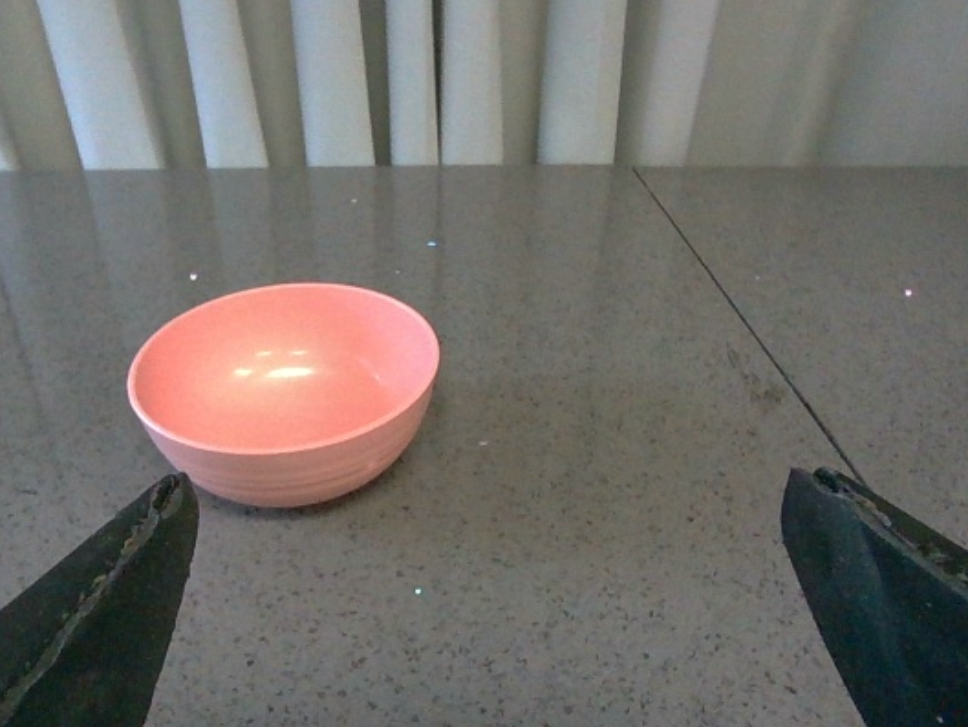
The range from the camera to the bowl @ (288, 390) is 395 mm.
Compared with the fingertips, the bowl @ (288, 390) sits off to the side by 74 mm to the left.
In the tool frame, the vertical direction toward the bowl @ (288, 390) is down.
